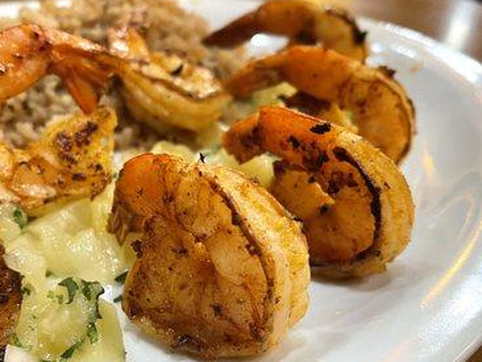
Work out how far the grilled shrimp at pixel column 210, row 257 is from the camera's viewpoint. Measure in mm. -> Depth: 221 millimetres.
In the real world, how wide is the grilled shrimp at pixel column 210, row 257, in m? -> About 0.050 metres.
